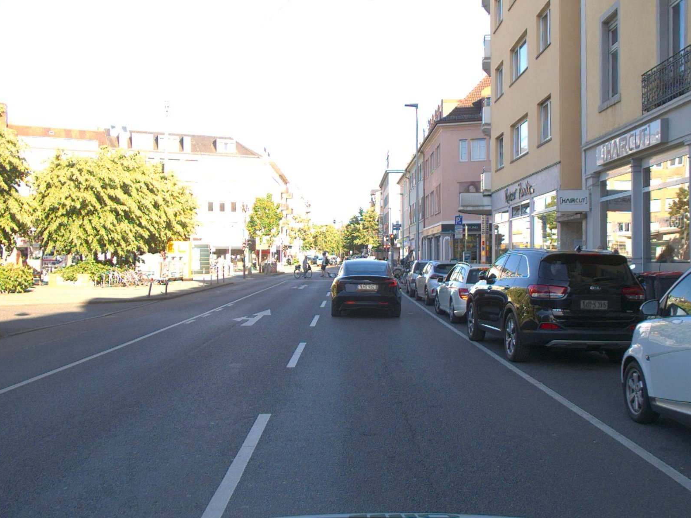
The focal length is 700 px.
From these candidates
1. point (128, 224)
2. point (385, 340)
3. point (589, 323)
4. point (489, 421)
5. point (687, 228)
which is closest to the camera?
point (489, 421)

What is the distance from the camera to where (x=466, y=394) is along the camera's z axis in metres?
7.81

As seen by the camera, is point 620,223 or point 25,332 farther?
point 620,223

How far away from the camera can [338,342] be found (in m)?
12.8

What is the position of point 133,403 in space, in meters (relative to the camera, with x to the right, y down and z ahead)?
(-2.21, 1.45, 7.37)

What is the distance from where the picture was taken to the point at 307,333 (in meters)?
14.4

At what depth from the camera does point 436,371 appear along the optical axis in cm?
956

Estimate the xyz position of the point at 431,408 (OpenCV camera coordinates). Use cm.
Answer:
(88, 145, 707)

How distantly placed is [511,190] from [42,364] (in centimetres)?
2302

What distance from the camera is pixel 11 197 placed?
28420mm

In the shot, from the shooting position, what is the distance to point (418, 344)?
41.6 ft

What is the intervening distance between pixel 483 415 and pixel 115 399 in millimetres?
3975

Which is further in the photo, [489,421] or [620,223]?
[620,223]

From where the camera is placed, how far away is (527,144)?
2760 centimetres

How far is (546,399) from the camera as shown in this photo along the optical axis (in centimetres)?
760

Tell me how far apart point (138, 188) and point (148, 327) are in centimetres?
2348

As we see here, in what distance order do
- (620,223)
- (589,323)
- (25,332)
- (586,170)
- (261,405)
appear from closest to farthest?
1. (261,405)
2. (589,323)
3. (25,332)
4. (620,223)
5. (586,170)

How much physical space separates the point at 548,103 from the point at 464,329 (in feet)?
40.9

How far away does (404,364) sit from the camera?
33.4 feet

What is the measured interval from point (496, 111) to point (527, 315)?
24627mm

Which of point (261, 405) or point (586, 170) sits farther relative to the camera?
point (586, 170)

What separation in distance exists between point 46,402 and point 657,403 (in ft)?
20.3

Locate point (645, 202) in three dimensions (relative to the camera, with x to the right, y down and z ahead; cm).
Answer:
(733, -133, 1685)
